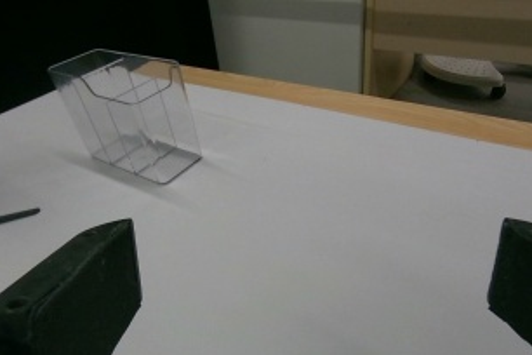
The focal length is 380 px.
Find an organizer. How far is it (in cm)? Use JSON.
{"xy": [119, 89], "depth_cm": 39.3}
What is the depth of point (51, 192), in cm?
37.9
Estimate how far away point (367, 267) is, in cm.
26.5
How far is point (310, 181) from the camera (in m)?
0.347
